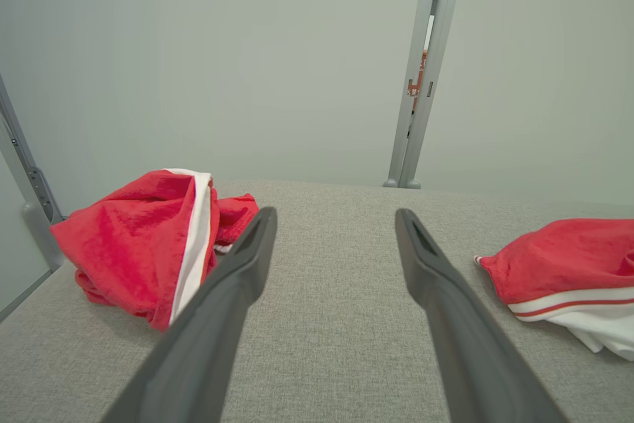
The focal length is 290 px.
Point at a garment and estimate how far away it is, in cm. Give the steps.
Pixel: (137, 239)
Endpoints: (91, 301), (192, 171)
Apparent size = sqrt((192 - 91)^2 + (301 - 171)^2) = 165 px
Real size: about 14.1 cm
Depth = focal length * real size / apparent size = 290 * 14.1 / 165 = 24.8 cm
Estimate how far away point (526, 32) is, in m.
0.612
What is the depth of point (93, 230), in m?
0.221
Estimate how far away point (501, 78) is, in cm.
66.0
